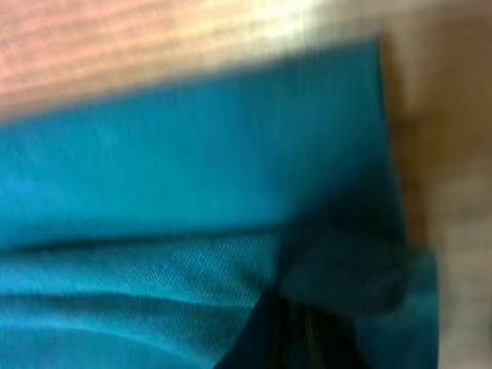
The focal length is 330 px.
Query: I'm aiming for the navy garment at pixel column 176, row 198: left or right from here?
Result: left
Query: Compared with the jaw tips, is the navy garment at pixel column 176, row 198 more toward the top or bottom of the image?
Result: top
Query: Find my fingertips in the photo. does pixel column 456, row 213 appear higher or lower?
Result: higher
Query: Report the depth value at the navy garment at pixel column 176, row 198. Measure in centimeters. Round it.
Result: 11
